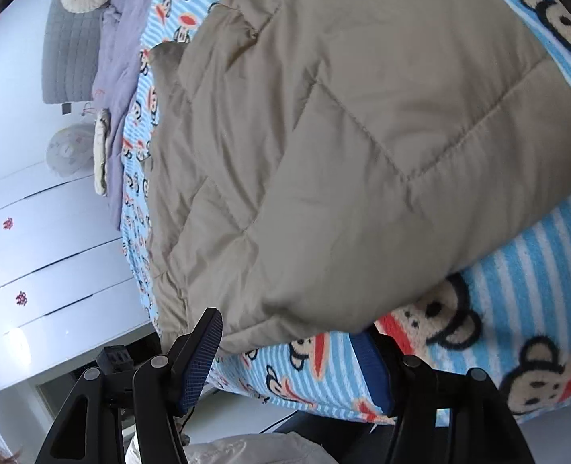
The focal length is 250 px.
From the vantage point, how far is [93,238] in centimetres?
162.5

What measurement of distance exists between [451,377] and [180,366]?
9.3cm

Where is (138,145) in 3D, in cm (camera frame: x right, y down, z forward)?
(-37.5, -23.0, 53.0)

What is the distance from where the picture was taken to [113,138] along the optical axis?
69.3cm

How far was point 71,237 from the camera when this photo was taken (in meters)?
1.494

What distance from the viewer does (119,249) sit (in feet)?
5.702

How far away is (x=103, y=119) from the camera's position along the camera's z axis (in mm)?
748

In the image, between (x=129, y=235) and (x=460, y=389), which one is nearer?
(x=460, y=389)

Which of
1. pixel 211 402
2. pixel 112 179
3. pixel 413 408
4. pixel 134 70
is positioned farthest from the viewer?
pixel 211 402

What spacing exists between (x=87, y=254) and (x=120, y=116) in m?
1.535

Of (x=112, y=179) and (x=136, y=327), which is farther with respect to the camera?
(x=136, y=327)

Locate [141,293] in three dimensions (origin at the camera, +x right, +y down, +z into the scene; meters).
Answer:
(-0.707, 0.289, 1.042)

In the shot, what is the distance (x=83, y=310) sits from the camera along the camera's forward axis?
53.24 inches

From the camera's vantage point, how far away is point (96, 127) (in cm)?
81.3

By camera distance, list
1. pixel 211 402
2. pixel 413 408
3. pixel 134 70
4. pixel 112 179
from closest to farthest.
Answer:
1. pixel 413 408
2. pixel 134 70
3. pixel 112 179
4. pixel 211 402

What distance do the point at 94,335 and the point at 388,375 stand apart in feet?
6.794

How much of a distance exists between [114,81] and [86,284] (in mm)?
1553

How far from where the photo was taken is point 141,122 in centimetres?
48.6

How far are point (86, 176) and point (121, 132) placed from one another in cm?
174.3

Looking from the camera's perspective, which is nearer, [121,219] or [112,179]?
[112,179]

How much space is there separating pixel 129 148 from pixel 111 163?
1.186 ft

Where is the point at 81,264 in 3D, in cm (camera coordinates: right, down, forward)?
(-164.2, 22.2, 147.9)

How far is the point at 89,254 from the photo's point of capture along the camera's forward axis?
1.557 metres
